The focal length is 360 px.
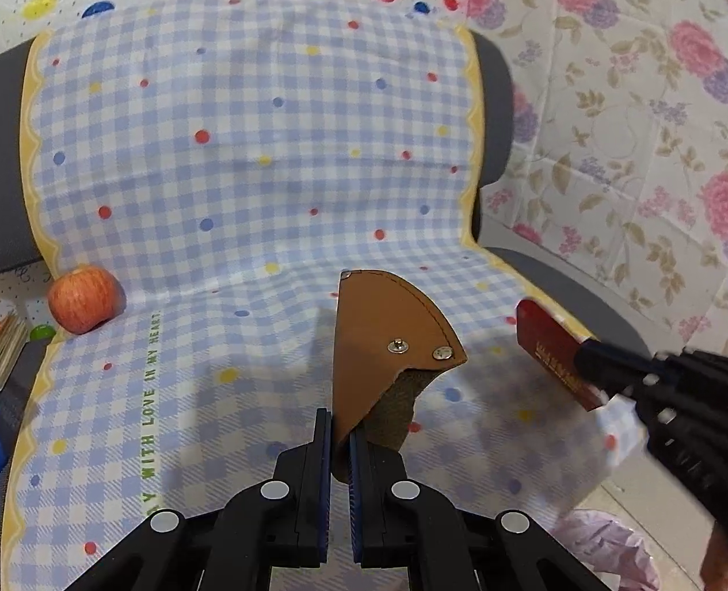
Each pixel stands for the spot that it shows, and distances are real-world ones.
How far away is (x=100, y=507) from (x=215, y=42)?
41.9 centimetres

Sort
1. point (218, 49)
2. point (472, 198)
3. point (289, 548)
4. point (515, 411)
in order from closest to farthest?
point (289, 548) < point (515, 411) < point (218, 49) < point (472, 198)

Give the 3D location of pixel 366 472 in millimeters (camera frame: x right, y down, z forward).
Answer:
(1, 46, 84)

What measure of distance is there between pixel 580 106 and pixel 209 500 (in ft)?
2.540

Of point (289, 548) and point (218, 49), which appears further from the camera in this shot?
point (218, 49)

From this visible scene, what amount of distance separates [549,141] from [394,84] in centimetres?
38.9

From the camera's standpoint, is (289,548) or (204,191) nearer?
(289,548)

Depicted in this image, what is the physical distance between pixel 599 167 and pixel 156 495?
0.765 m

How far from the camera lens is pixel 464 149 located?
0.462m

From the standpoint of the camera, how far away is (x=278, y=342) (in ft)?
0.950

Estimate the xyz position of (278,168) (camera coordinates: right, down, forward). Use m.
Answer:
(-0.091, -0.141, 0.364)

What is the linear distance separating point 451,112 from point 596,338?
1.111 feet

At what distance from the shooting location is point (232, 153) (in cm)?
33.0

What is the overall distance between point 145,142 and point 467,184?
42.0 centimetres

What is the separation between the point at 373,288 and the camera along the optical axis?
6.65 inches

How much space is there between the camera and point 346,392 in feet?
0.395

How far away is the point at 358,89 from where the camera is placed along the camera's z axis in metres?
0.371

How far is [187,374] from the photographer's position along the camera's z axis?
0.811ft

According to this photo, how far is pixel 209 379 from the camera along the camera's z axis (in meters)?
0.243

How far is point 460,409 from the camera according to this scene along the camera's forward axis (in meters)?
0.247

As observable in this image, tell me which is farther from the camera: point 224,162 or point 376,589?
point 224,162

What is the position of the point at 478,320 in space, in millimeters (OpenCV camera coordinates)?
(119, 24, 355)

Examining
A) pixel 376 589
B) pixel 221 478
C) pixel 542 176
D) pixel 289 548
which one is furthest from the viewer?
pixel 542 176
